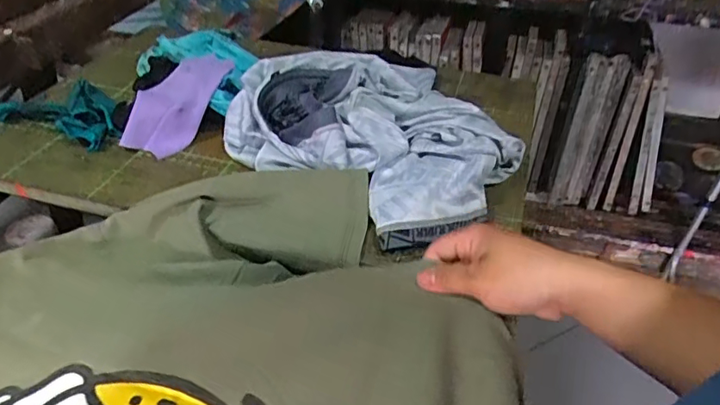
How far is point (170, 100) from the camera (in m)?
0.580
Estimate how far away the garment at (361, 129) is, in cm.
55.8
